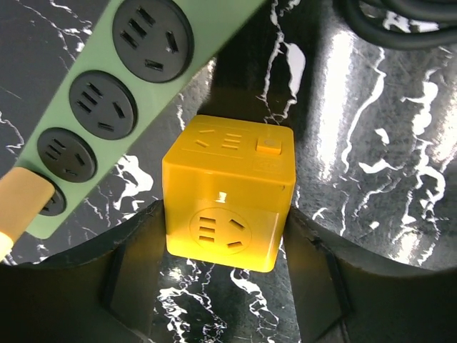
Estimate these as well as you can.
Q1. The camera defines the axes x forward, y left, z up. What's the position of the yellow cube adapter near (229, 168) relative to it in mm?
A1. (119, 0, 2)

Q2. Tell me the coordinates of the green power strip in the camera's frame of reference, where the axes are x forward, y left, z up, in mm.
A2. (113, 6, 63)

